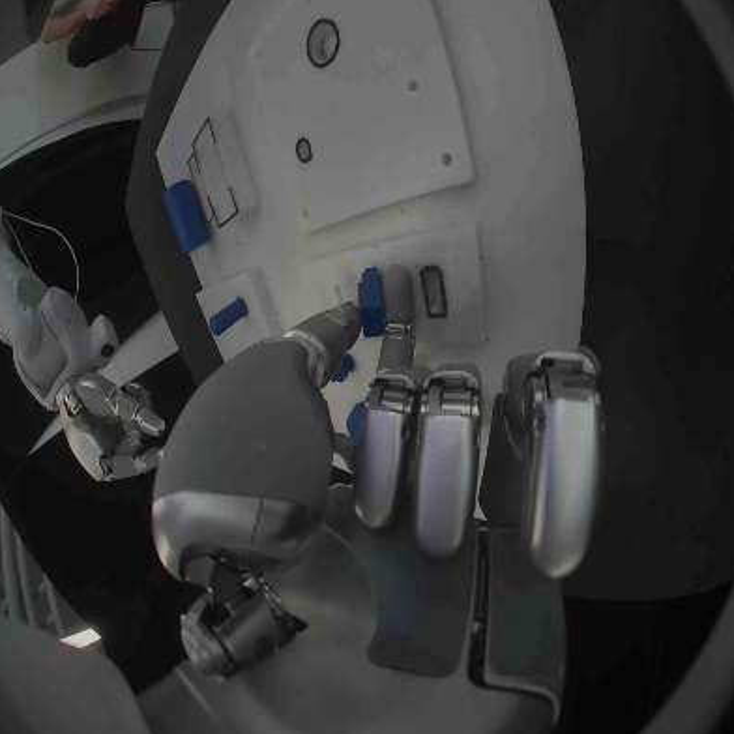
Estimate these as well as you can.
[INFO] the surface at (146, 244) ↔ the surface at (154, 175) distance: 19 cm
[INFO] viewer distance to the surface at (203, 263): 26 cm
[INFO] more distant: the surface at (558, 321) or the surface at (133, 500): the surface at (133, 500)
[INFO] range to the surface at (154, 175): 25 cm
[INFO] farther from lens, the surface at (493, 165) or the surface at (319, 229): the surface at (319, 229)
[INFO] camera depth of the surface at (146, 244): 38 cm
